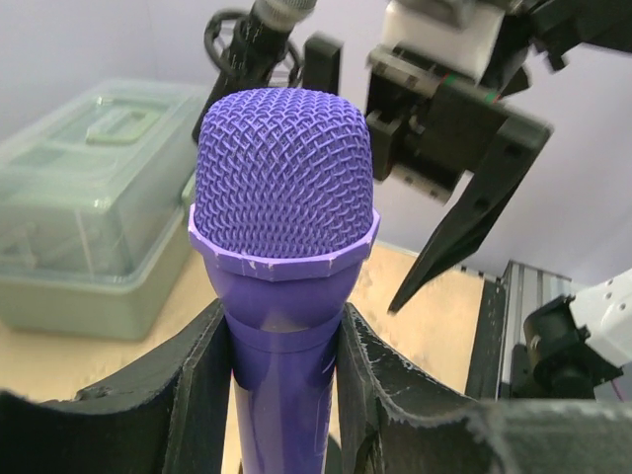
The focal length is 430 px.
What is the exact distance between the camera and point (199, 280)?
64.4 centimetres

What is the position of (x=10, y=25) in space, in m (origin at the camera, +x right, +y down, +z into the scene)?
(-0.425, -0.294, 0.580)

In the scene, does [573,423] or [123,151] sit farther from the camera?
[123,151]

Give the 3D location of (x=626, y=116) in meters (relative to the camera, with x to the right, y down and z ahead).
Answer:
(0.412, -0.160, 0.567)

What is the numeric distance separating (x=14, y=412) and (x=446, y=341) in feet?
1.98

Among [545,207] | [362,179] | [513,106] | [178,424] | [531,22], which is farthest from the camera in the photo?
[545,207]

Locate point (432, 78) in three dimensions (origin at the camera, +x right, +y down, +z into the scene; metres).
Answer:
(0.062, -0.085, 0.230)

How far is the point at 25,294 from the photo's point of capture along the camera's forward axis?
0.48 metres

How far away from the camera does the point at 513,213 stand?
2.281 feet

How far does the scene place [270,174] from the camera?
3.59 inches

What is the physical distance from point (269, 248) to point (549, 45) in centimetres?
24.8

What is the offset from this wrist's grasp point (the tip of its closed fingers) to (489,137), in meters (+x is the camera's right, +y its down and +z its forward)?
(0.101, -0.077, 0.077)

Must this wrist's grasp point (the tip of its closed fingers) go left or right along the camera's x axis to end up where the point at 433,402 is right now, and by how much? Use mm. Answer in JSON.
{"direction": "right", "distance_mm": 28}

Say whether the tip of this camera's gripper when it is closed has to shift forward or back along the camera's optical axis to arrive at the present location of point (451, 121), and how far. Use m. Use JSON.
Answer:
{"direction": "forward", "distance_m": 0.083}

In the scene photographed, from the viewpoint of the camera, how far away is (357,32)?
2.133ft

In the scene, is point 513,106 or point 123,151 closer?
point 123,151

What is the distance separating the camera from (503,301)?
67.1 centimetres

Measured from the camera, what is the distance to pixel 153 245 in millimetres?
518

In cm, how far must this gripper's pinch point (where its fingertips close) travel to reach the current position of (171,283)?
49.7

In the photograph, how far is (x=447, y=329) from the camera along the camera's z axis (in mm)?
609

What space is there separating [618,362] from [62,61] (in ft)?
2.74

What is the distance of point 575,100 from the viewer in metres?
0.58

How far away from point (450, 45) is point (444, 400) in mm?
204

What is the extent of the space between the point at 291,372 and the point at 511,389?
1.636ft

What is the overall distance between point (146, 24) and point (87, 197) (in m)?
0.52

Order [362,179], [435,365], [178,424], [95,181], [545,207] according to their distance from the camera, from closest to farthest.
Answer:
[178,424] < [362,179] < [95,181] < [435,365] < [545,207]

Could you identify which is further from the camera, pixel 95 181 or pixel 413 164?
pixel 95 181
